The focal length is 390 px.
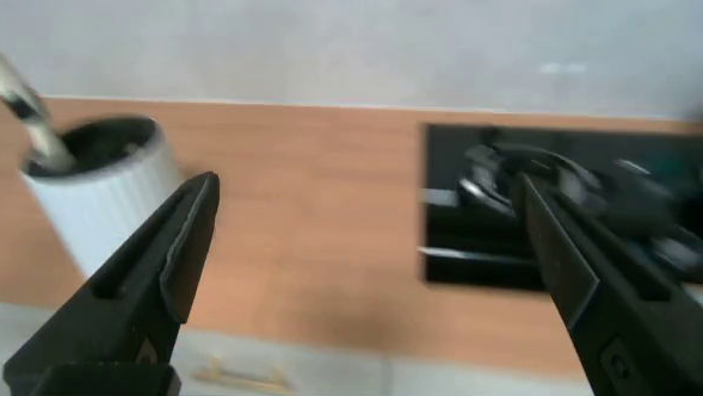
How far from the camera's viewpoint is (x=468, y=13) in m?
0.785

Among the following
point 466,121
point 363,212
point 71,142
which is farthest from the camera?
point 466,121

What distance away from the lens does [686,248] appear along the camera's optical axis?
21.37 inches

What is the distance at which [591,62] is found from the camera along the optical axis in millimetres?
830

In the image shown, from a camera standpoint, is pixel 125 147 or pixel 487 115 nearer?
pixel 125 147

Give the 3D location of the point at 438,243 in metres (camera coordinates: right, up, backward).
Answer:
(0.123, -0.065, -0.560)

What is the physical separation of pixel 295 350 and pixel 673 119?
38.51 inches

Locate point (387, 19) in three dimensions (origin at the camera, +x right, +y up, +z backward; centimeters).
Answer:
(7.3, 37.0, -80.5)

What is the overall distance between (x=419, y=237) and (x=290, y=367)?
24.7 cm

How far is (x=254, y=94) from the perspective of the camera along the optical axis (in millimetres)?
955

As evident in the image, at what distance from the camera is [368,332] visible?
1.516 ft

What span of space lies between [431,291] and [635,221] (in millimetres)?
339

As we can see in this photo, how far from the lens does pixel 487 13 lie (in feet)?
2.559

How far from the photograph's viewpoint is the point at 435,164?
0.703 meters

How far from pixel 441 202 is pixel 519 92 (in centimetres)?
43.0

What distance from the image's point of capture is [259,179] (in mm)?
670

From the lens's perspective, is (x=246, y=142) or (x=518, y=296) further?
(x=246, y=142)

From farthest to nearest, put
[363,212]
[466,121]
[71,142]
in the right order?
[466,121] → [363,212] → [71,142]

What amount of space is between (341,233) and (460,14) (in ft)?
1.721

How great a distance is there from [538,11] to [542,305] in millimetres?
589

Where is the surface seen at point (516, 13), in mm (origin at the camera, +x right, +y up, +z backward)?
(326, 366, -776)

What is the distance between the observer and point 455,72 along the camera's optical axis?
0.868 meters
